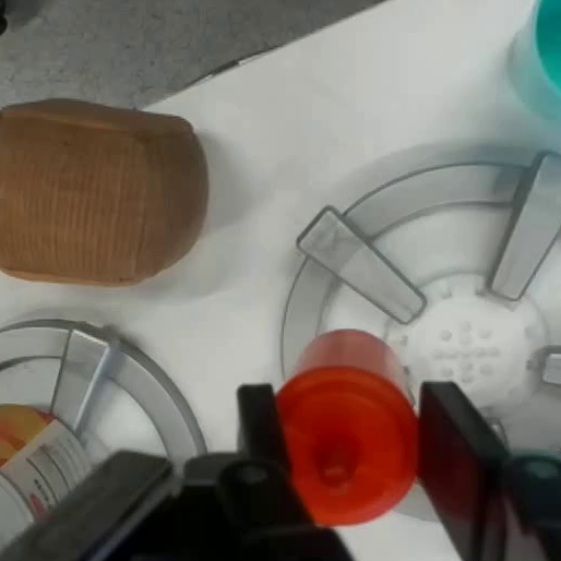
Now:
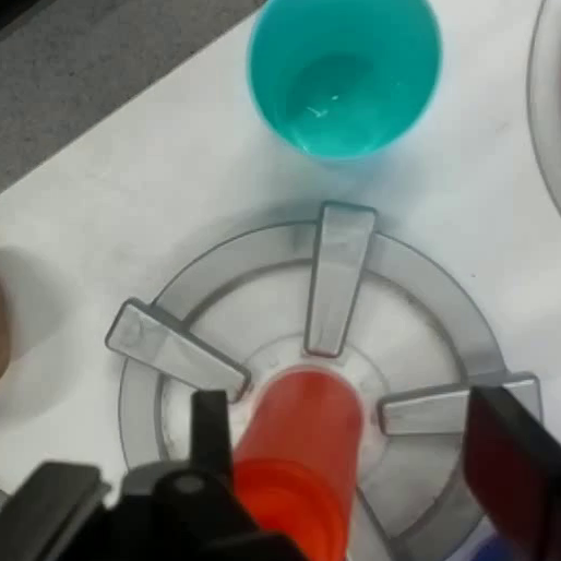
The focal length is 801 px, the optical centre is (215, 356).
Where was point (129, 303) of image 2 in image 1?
[327, 210]
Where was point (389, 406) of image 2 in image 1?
[554, 356]
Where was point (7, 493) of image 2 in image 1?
[156, 363]
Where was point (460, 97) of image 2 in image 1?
out of view
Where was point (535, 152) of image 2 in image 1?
out of view
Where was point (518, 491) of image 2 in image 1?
on the gripper
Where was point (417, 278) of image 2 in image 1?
out of view
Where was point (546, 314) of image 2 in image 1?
out of view
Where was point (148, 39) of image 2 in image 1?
out of view
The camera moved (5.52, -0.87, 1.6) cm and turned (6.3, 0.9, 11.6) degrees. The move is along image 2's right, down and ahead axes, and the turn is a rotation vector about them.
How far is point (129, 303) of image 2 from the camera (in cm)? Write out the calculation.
In image 1: (327, 210)
Lens distortion: small
With the camera's turn undone = (327, 210) rotated by (-6.3, -0.9, -11.6) degrees = (290, 281)
Disparity in x = 290 - 129 = 161 px
Pixels from centre = 290 - 215 = 75 px
Depth = (focal length * move right - pixels from centre * move ahead) / disparity = (801 * 5.52 - 75 * 1.6) / 161 = (4421.52 - 120) / 161 = 4301.52 / 161 = 26.7 cm
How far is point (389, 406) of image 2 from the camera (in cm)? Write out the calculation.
In image 1: (554, 356)
Lens distortion: small
With the camera's turn undone = (554, 356) rotated by (-6.3, -0.9, -11.6) degrees = (542, 377)
Disparity in x = 542 - 389 = 153 px
Pixels from centre = 542 - 215 = 327 px
Depth = (focal length * move right - pixels from centre * move ahead) / disparity = (801 * 5.52 - 327 * 1.6) / 153 = (4421.52 - 523.2) / 153 = 3898.32 / 153 = 25.5 cm
